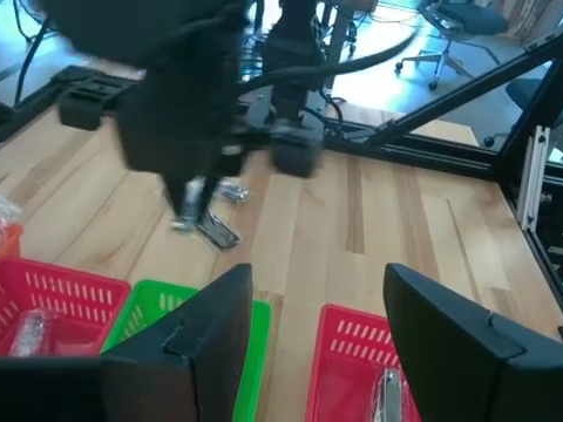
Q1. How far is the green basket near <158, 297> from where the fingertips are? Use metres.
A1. 0.244

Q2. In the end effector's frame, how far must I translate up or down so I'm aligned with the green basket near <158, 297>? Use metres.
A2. 0.117 down

